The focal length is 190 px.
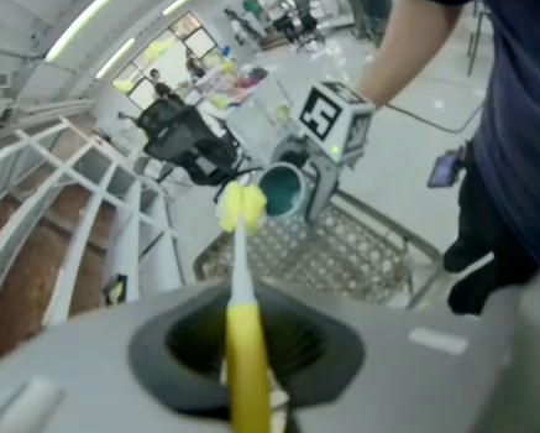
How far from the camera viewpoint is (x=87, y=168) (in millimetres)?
1695

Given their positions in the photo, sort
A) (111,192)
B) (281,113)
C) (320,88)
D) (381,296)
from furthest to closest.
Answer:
(111,192) → (281,113) → (381,296) → (320,88)

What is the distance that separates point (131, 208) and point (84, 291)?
912mm

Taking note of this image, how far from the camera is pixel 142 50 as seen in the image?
3053 millimetres

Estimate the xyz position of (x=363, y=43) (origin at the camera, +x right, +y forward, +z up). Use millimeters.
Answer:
(1706, 2194, 2741)

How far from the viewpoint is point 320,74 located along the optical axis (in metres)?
2.344

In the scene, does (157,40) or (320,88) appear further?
(157,40)

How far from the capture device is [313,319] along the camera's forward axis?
7.6 cm

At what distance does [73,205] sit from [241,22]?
19.198 ft

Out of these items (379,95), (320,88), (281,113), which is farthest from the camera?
(281,113)

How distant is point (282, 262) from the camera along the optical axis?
0.592m

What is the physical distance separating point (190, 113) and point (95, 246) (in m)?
1.830

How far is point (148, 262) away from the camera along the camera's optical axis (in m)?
1.800

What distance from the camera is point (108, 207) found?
2063 millimetres

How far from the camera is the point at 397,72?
0.188 m

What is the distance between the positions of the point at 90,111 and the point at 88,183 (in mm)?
4561

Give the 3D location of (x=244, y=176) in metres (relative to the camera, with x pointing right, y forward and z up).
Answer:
(-0.277, 1.967, 0.435)

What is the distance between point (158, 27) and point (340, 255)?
6293mm

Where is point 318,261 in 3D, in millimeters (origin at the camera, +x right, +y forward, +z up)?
(138, 538, -130)

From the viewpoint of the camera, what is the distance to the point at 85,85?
241.9cm

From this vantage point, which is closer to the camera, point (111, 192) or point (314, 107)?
point (314, 107)

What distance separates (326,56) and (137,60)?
4894mm

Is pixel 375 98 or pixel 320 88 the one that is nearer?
pixel 320 88
